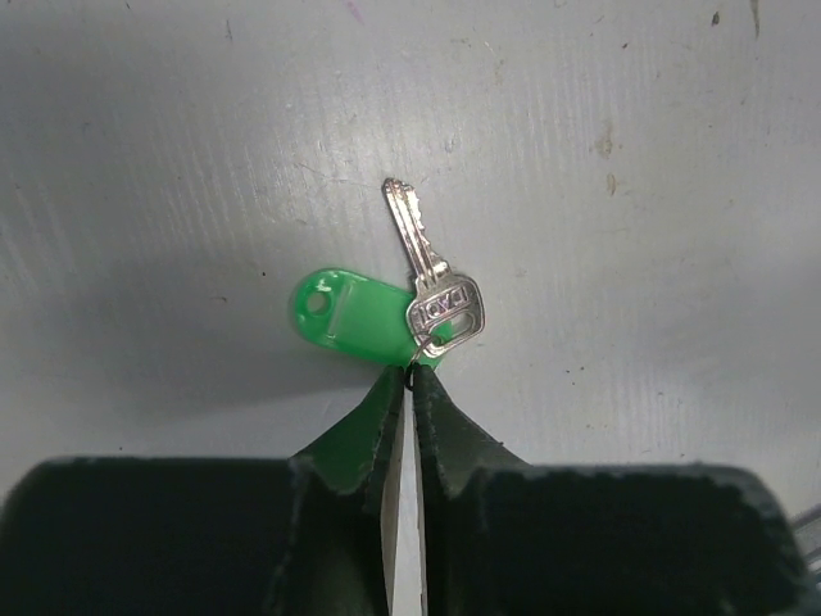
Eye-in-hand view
Prompt: Does the green tag have a width larger than 2 in? Write 1 for yes and 0 for no.
Response: 0

Prompt: Camera directions only: what left/right, up/down and forward/back move takes the silver key seen at (449, 298) to the green tag seen at (349, 313)?
Response: 1.1 in to the left; 0.2 in down; 0.5 in back.

